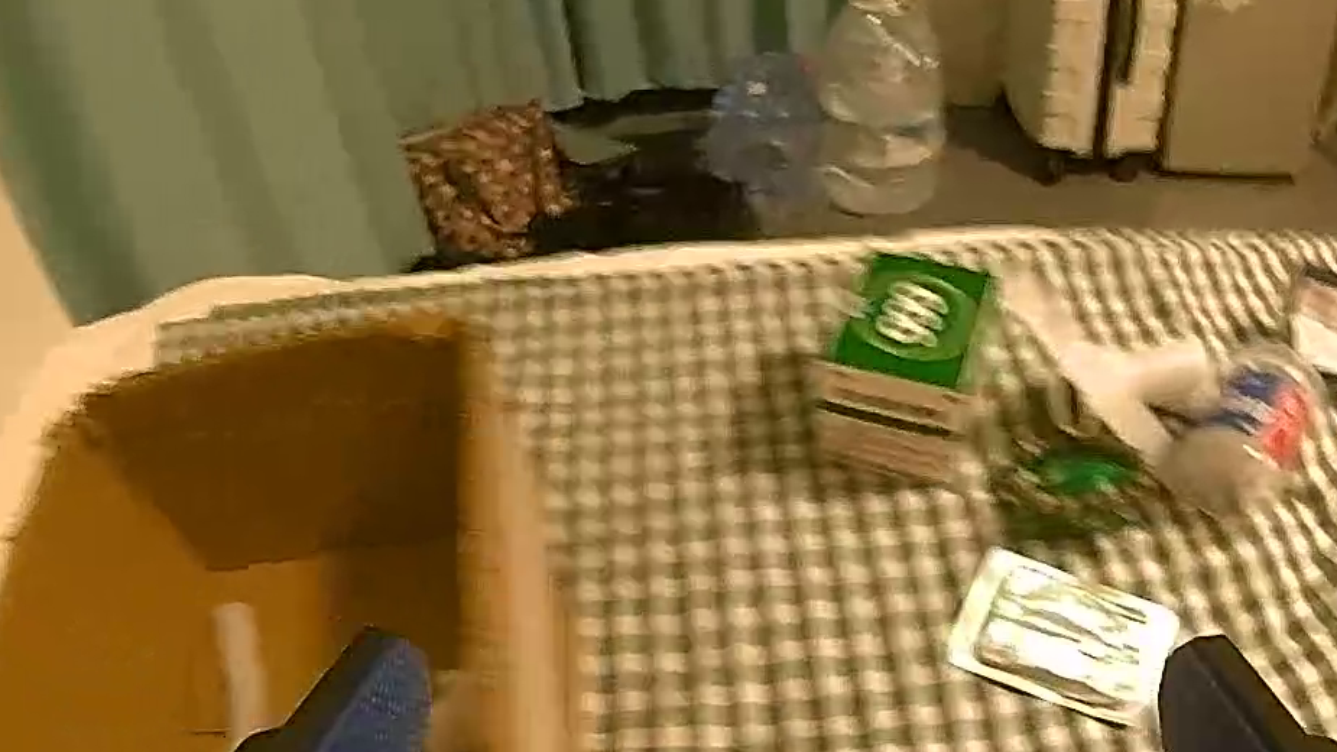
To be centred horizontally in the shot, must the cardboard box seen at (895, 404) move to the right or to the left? left
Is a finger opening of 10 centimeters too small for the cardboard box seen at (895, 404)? No
